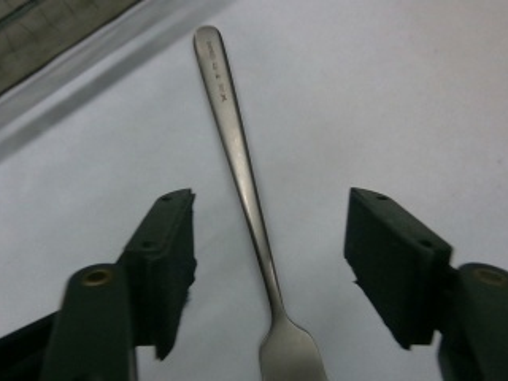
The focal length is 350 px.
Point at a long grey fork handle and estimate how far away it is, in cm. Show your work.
Pixel: (208, 45)
Edge pixels: (203, 27), (280, 315)
Apparent size = √((280 − 203)² + (315 − 27)²) = 298 px
True size ≈ 12.8 cm
Depth = focal length × true size / apparent size = 350 × 12.8 / 298 = 15.0 cm
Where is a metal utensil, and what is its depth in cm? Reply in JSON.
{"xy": [291, 361], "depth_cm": 13.0}
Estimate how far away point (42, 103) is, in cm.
14.9
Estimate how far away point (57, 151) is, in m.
0.146
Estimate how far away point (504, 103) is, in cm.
15.1
